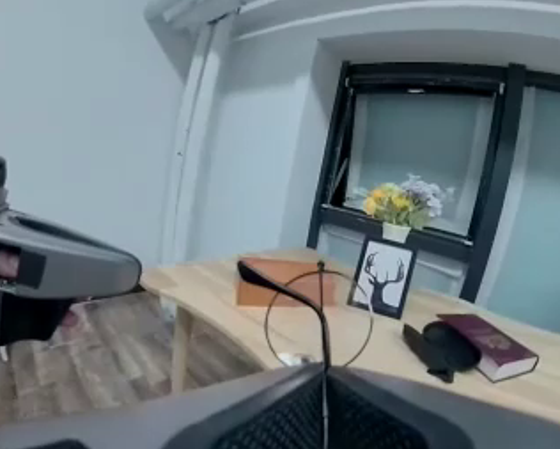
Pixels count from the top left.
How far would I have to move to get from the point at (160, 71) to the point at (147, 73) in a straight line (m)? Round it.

0.1

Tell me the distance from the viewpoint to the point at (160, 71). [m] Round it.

1.7

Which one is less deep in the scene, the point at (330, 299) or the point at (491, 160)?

point at (330, 299)

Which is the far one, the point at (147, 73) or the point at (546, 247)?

point at (147, 73)

